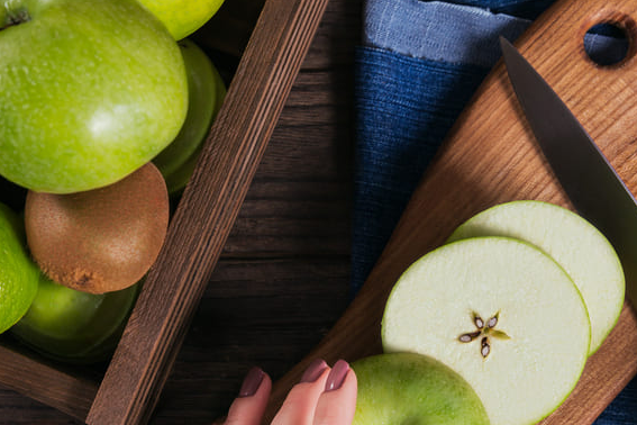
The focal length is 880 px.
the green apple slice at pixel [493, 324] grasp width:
7.8 centimeters
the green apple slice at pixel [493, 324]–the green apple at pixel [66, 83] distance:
18.7 centimeters
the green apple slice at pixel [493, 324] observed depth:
34.2 centimeters
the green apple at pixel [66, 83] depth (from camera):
25.5 centimeters
